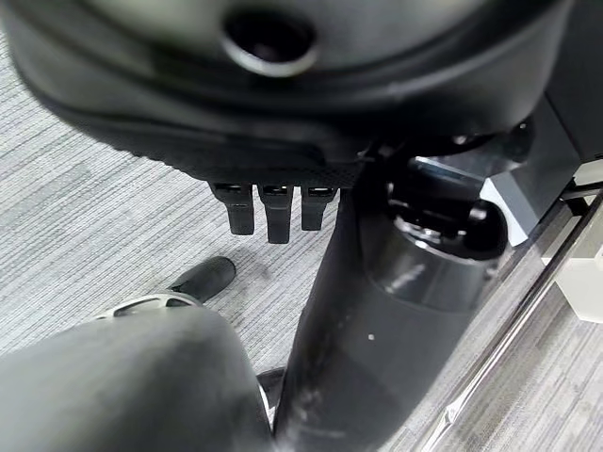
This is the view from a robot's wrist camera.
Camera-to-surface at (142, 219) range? 57.5 cm.
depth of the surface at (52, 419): It's roughly 10.3 cm from the lens.
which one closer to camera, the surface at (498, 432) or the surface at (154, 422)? Pretty sure it's the surface at (154, 422).
